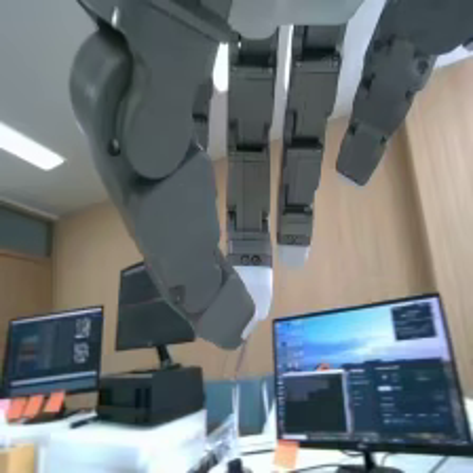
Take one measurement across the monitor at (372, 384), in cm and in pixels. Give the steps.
Real span ≈ 52.2 cm
Edges: (277, 399), (455, 372)
Span in the image = √((455 - 277)² + (399 - 372)²) = 180 px
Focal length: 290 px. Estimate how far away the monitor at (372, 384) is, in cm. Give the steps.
Depth = focal length · real span / span in the image = 290 · 52.2 / 180 = 84.1 cm
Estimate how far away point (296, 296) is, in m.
2.72
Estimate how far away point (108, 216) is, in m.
3.90
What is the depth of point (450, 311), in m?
2.03
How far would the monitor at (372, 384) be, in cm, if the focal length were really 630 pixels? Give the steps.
Depth = focal length · real span / span in the image = 630 · 52.2 / 180 = 182.7 cm
